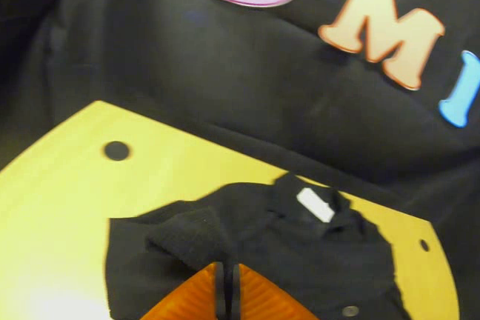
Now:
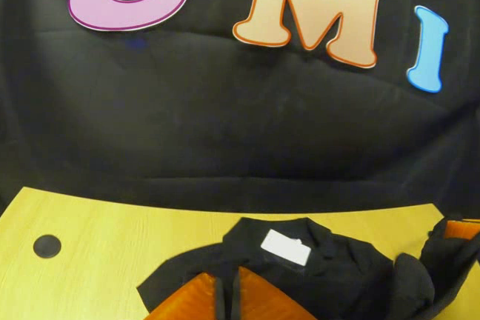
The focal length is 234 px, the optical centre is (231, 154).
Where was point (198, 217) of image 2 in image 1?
[253, 162]
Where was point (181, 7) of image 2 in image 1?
[289, 1]
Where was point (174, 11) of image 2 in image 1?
[282, 2]
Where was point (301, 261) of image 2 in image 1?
[325, 218]
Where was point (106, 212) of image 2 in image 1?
[173, 139]
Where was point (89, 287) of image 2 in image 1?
[147, 189]
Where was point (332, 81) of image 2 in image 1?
[381, 92]
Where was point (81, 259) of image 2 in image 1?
[145, 167]
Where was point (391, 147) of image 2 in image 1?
[410, 162]
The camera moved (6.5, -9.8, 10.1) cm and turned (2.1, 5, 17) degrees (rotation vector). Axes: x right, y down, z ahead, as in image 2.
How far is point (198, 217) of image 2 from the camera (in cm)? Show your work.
Same point in image 1: (253, 162)
Lens distortion: too large to triangulate
Depth by eye: about 42.2 cm
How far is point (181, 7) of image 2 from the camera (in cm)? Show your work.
Same point in image 1: (289, 1)
Lens distortion: too large to triangulate
Depth by eye: about 35.1 cm
